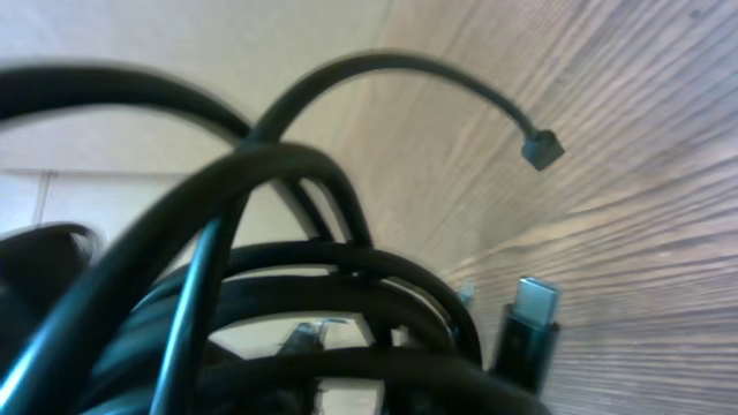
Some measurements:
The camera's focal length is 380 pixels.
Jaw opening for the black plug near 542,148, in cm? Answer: Approximately 2.4 cm.
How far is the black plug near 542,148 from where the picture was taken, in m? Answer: Roughly 0.260 m.
